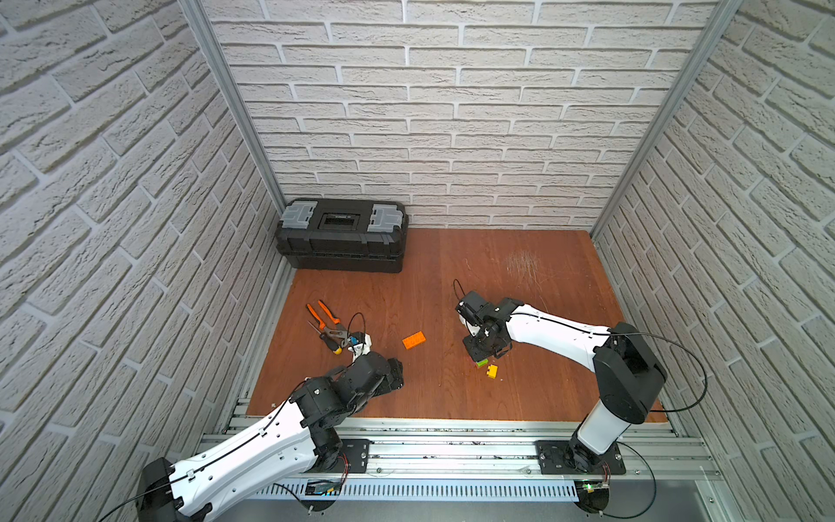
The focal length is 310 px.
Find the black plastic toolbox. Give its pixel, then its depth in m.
(344, 234), 0.984 m
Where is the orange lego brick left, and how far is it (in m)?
(418, 338), 0.943 m
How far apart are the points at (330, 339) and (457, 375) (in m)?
0.387
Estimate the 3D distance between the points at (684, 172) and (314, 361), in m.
1.140
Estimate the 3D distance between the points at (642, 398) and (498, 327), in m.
0.255
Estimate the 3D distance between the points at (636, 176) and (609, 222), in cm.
20.2
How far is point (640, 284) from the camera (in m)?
1.009
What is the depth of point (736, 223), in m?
0.686
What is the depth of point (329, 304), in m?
1.024
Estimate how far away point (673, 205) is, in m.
0.872
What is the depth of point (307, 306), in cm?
100.3
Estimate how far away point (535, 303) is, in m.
1.037
